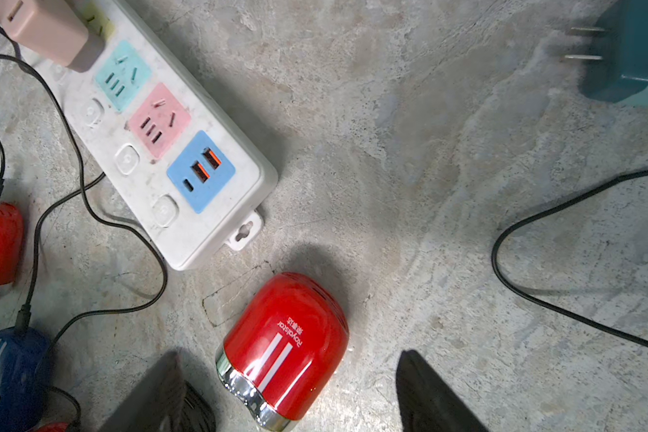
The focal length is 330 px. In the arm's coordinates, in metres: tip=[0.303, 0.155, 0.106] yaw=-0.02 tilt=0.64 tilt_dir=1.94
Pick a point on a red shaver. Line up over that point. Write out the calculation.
Red shaver: at (283, 348)
Where the gripper would land: (326, 307)
Offset right in the image ≈ -0.021 m
Offset up in the image ≈ -0.018 m
Image right, in the arm's axes = (cos(yaw), sin(yaw)) = (cos(-0.02), sin(-0.02)) = (1.000, -0.020)
Image up, in the arm's axes = (-sin(yaw), cos(yaw)) = (0.020, 1.000)
Move = offset right * image right + offset up * image up = -0.021 * (1.000, -0.020) + (-0.018) * (0.020, 1.000) = (-0.021, -0.018) m
Target = tip + move = (0.303, 0.155) + (-0.021, -0.018) = (0.282, 0.137) m
Length of the move = sqrt((-0.021)^2 + (-0.018)^2) = 0.028 m
Lined up before the move (within 0.02 m)? 0.028 >= 0.02, so no
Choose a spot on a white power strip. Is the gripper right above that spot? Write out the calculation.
White power strip: at (193, 178)
Where the gripper would land: (326, 307)
Offset right in the image ≈ -0.075 m
Offset up in the image ≈ 0.065 m
Image right, in the arm's axes = (cos(yaw), sin(yaw)) = (cos(-0.02), sin(-0.02)) = (1.000, -0.020)
Image up, in the arm's axes = (-sin(yaw), cos(yaw)) = (0.020, 1.000)
Move = offset right * image right + offset up * image up = -0.075 * (1.000, -0.020) + 0.065 * (0.020, 1.000) = (-0.074, 0.067) m
Target = tip + move = (0.303, 0.155) + (-0.074, 0.067) = (0.229, 0.222) m
Length of the move = sqrt((-0.074)^2 + 0.067^2) = 0.100 m
Lined up (within 0.02 m)? 0.100 >= 0.02, so no
